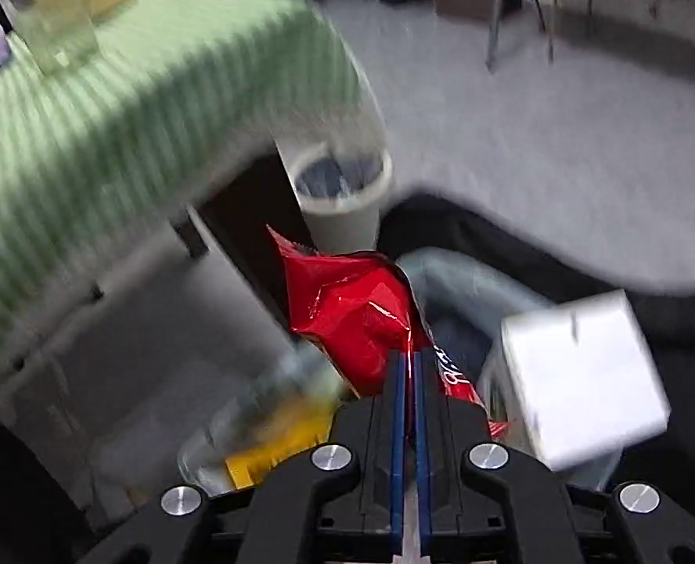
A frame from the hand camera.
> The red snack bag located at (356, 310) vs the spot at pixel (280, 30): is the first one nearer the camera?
yep
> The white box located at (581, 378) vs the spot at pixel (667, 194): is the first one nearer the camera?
yep
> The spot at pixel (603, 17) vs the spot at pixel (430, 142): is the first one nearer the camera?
nope
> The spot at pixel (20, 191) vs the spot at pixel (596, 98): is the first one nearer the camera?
yep
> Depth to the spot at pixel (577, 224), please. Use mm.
roughly 1089 millimetres
